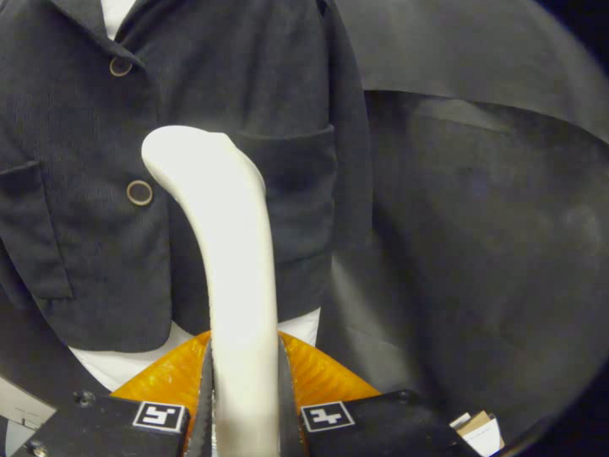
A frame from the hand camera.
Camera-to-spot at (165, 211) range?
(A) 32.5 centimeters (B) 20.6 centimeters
B
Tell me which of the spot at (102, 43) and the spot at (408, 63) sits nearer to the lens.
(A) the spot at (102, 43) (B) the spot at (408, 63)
A
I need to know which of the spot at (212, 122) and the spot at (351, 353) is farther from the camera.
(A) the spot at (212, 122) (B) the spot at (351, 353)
B
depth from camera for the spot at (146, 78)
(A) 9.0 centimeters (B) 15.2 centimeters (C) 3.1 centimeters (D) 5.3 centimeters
B
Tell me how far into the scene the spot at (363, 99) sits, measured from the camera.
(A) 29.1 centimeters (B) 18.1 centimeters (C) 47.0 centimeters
A
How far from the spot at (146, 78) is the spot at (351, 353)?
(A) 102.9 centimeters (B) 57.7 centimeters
A
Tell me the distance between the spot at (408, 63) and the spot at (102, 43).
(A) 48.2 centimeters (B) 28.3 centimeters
A
